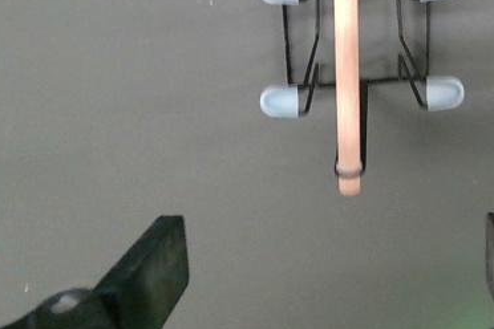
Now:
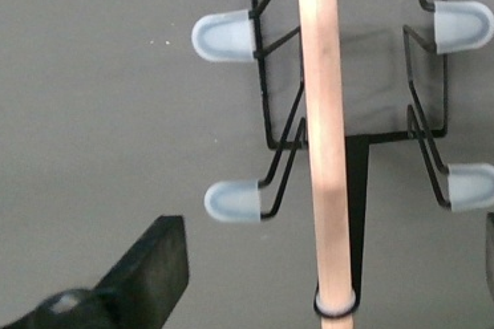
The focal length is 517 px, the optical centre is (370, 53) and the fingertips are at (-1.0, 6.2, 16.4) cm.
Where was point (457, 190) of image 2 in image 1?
[432, 95]
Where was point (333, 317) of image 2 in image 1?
[347, 176]
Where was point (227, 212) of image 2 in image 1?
[275, 109]
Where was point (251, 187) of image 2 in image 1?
[292, 91]
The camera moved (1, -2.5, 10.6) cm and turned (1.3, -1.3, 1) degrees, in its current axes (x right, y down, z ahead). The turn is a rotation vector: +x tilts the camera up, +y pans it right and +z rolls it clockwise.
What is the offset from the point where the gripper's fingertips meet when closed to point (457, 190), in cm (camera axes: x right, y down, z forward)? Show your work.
In image 1: (432, 95)
Lens distortion: small
Corrected for the turn = (432, 95) rotated by (-1.3, 1.3, -1) degrees = (445, 106)
Shift in y = 106 − 190 = -84 px
Pixels from centre = 106 − 53 = 53 px
Depth = (focal length × move down − pixels from centre × move ahead) ÷ shift = (517 × (-2.5) − 53 × 10.6) ÷ (-84) = (-1292.5 − 561.8) ÷ (-84) = -1854.3 ÷ (-84) = 22.1 cm
Right of the camera = (x − centre x) × depth ÷ focal length = (457 − 370) × 22.1 ÷ 517 = 3.7 cm
Down from the camera = (y − centre y) × depth ÷ focal length = (190 − 53) × 22.1 ÷ 517 = 5.9 cm
From the fingertips = (right, down, depth) − fingertips = (3.7, 5.9, 22.1) − (-1.0, 6.2, 16.4) = (4.7, -0.3, 5.7) cm
Between the fingers? no
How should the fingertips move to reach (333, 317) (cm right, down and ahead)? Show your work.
In image 1: (347, 176)
Lens distortion: small
Corrected for the turn = (347, 176) rotated by (-1.3, 1.3, -1) degrees = (361, 189)
Shift in y = 189 − 317 = -128 px
Pixels from centre = 189 − 53 = 136 px
Depth = (focal length × move down − pixels from centre × move ahead) ÷ shift = (517 × (-2.5) − 136 × 10.6) ÷ (-128) = (-1292.5 − 1441.6) ÷ (-128) = -2734.1 ÷ (-128) = 21.4 cm
Right of the camera = (x − centre x) × depth ÷ focal length = (333 − 370) × 21.4 ÷ 517 = -1.5 cm
Down from the camera = (y − centre y) × depth ÷ focal length = (317 − 53) × 21.4 ÷ 517 = 10.9 cm
From the fingertips = (right, down, depth) − fingertips = (-1.5, 10.9, 21.4) − (-1.0, 6.2, 16.4) = (-0.5, 4.7, 5.0) cm
Between the fingers? no
